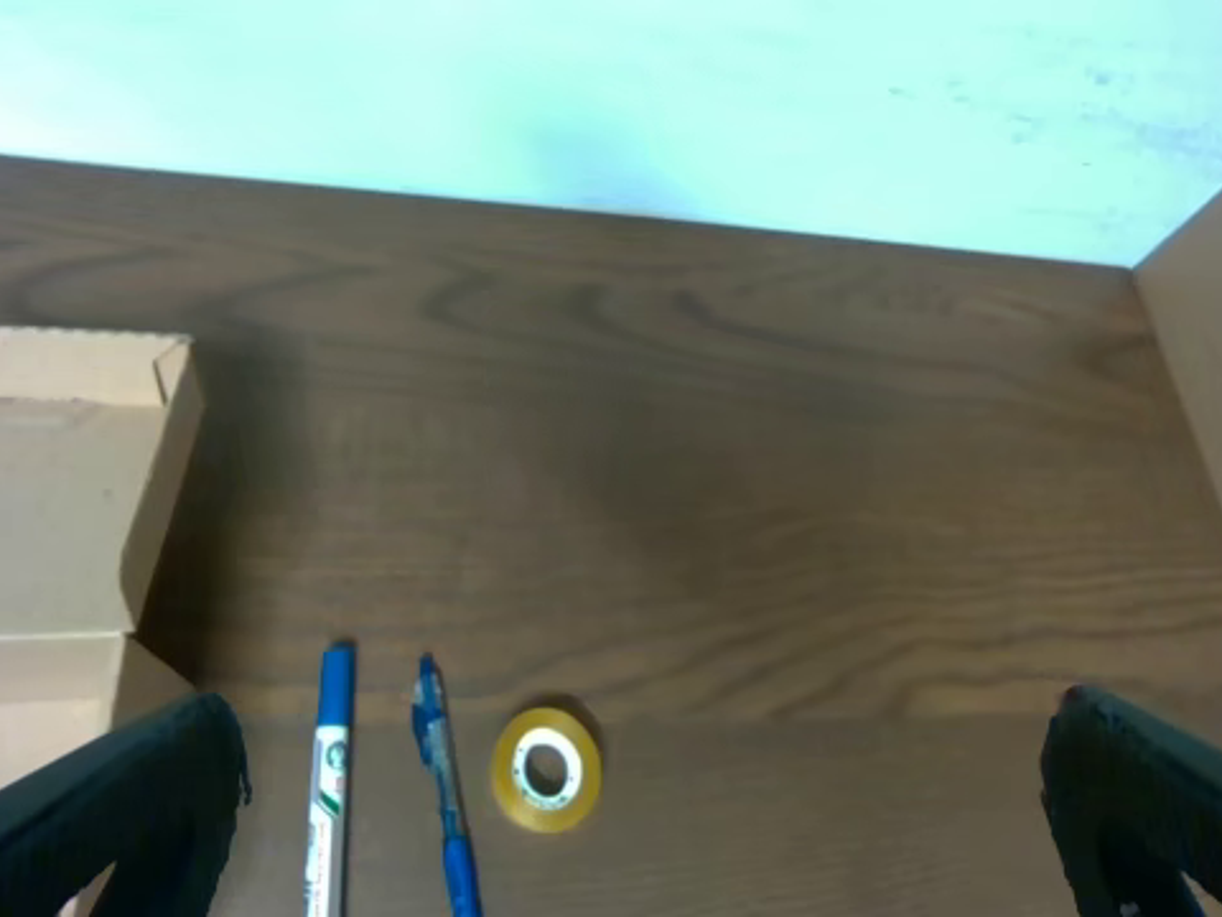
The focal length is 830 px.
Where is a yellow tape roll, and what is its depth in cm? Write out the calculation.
Location: (546, 811)
Opposite edges: (546, 709), (546, 831)
Apparent span = 831 - 709 = 122 px
True span ≈ 5.7 cm
Distance = focal length · true span / apparent span = 830 · 5.7 / 122 = 38.8 cm
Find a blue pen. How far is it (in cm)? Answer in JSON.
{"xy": [431, 729], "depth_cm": 41.4}
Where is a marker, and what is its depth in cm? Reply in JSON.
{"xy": [334, 704], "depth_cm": 40.5}
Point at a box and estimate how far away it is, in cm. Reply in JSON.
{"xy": [14, 431], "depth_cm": 37.7}
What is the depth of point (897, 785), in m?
0.450
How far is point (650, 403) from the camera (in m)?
0.530
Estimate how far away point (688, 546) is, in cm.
49.1
